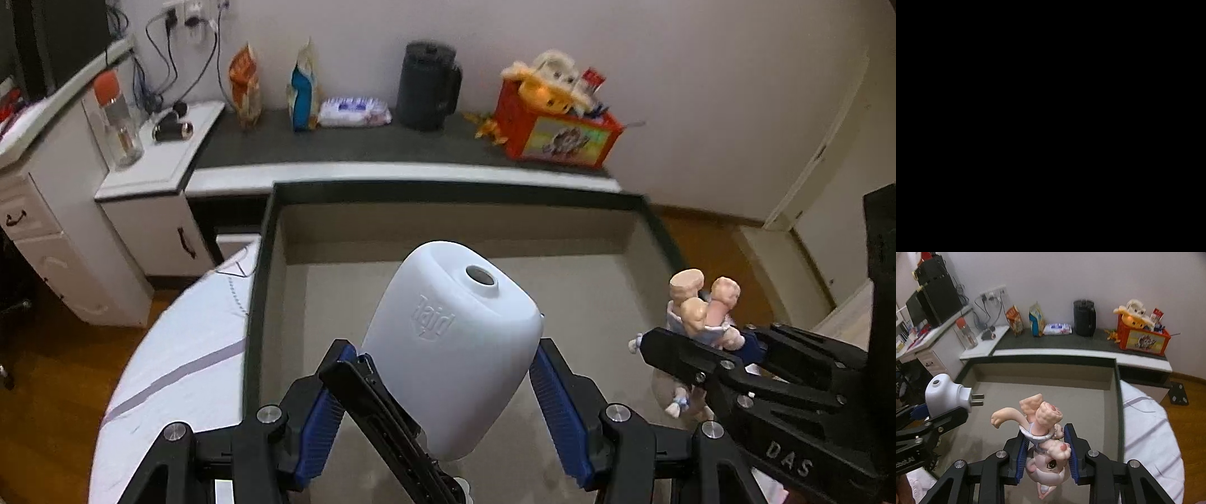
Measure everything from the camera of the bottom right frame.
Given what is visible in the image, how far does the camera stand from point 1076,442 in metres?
0.085

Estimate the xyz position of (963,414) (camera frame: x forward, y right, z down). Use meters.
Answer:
(0.121, -0.089, 0.035)

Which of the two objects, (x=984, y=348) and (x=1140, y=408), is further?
(x=984, y=348)

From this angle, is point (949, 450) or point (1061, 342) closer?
point (949, 450)

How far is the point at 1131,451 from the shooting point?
0.501ft

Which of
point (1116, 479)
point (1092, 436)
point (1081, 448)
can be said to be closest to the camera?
point (1116, 479)

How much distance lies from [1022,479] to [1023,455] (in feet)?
0.363

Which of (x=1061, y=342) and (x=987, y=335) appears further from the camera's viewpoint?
(x=987, y=335)

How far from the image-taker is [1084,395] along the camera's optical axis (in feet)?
0.741

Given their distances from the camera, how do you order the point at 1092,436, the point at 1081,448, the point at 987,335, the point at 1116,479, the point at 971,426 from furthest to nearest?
the point at 987,335
the point at 971,426
the point at 1092,436
the point at 1081,448
the point at 1116,479

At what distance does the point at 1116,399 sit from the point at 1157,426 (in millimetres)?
91

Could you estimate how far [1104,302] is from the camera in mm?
794

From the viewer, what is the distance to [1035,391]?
24.3 cm

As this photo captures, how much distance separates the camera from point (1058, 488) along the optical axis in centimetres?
13.6

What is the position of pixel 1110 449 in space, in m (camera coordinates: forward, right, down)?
(0.149, 0.076, 0.087)

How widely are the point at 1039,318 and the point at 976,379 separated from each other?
2.447ft

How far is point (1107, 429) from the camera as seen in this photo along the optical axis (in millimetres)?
180

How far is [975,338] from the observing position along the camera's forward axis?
93.9 centimetres

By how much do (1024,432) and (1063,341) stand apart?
0.834 m

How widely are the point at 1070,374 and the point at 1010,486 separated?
0.640 ft

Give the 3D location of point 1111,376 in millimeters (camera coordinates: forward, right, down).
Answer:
(212, 97, -4)

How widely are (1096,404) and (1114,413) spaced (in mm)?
43

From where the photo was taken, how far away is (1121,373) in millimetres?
753
